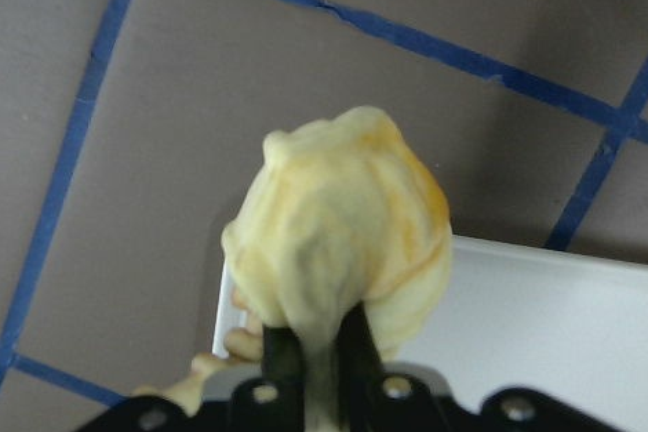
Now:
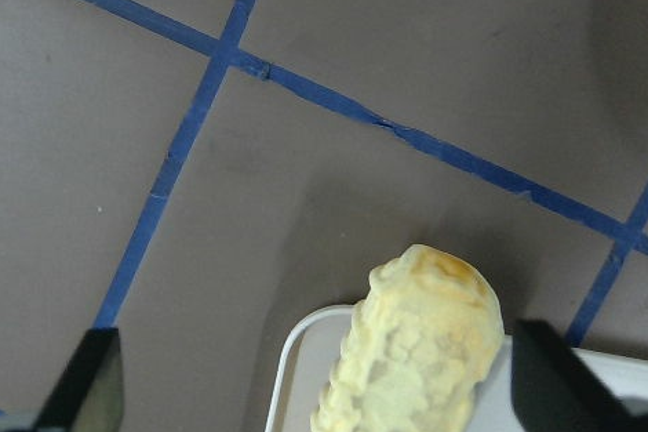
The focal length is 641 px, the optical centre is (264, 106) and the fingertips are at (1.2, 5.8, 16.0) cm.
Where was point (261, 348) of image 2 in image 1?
[207, 259]
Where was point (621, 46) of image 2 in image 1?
out of view
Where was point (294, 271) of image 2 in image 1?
[238, 176]
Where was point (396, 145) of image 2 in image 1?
[342, 30]
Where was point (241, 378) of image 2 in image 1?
[188, 291]
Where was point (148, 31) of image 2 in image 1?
out of view
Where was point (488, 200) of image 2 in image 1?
[453, 88]
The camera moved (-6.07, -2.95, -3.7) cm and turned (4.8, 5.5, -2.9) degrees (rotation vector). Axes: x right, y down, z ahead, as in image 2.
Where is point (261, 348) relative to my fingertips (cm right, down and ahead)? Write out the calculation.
Same point in image 1: (207, 259)
Lens distortion: small
With the camera's turn undone = (207, 259) rotated by (-4.8, -5.5, 2.9) degrees = (133, 315)
Parallax in x = 133 - 261 = -128 px
Pixels from centre = 133 - 264 = -131 px
Depth = (focal length · move right - pixels from centre · move ahead) / parallax = (641 · (-6.07) - (-131) · (-3.7)) / (-128) = (-3890.87 - 484.7) / (-128) = -4375.57 / (-128) = 34.2 cm
Right of the camera = (x - centre x) · depth / focal length = (261 - 264) · 34.2 / 641 = -0.2 cm
Down from the camera = (y - centre y) · depth / focal length = (348 - 106) · 34.2 / 641 = 12.9 cm
From the fingertips = (right, down, depth) - fingertips = (-0.2, 12.9, 34.2) - (1.2, 5.8, 16.0) = (-1.4, 7.1, 18.2) cm
Between the fingers? no
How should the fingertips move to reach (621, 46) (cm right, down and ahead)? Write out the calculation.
Same point in image 1: out of view, so can't triangulate
Depth by eye ≈ 32.9 cm
Right of the camera = (x - centre x) · depth / focal length = (621 - 264) · 32.9 / 641 = 18.3 cm
Down from the camera = (y - centre y) · depth / focal length = (46 - 106) · 32.9 / 641 = -3.1 cm
From the fingertips = (right, down, depth) - fingertips = (18.3, -3.1, 32.9) - (1.2, 5.8, 16.0) = (17.1, -8.9, 16.9) cm
Between the fingers? no
